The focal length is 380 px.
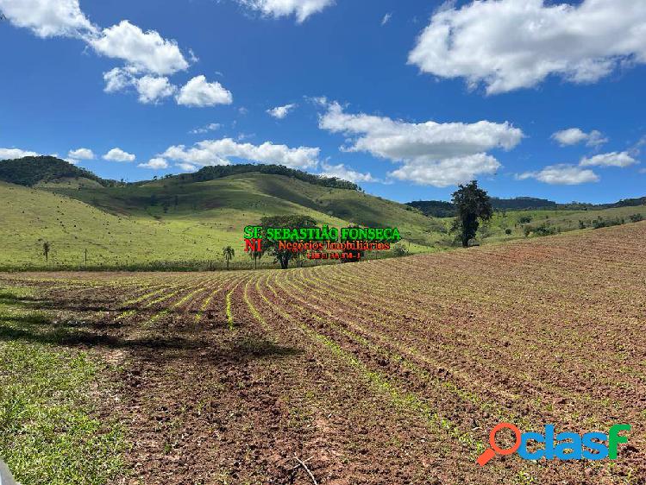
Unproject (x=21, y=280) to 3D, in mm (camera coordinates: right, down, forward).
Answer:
(-37963, 4761, 47301)

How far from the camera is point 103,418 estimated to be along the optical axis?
38.3 ft

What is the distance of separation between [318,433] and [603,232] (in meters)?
74.6

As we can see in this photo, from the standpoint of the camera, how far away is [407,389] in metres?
14.8

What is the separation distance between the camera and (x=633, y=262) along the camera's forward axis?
141 feet

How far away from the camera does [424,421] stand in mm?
12295

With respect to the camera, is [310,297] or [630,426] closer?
[630,426]

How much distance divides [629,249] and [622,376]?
45073mm

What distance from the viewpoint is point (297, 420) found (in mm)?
12346

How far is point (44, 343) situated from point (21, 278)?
137 feet

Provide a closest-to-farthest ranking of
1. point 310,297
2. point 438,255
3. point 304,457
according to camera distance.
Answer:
point 304,457 < point 310,297 < point 438,255

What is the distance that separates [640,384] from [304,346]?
14.6 meters

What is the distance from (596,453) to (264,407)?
10.1m

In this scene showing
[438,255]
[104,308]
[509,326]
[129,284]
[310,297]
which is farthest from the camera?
[438,255]

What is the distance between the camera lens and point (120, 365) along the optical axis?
16236 millimetres

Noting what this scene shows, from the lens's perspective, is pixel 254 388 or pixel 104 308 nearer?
pixel 254 388

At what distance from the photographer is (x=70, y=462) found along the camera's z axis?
9262 millimetres

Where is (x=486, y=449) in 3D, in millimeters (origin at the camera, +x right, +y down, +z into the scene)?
(4704, 5969, 10859)

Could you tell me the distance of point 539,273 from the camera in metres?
42.9

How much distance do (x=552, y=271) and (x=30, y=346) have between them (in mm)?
47376

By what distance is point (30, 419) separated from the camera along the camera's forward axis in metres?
11.0

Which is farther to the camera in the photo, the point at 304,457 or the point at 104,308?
the point at 104,308

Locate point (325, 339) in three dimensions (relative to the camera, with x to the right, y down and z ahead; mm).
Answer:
(153, 5646, 21823)
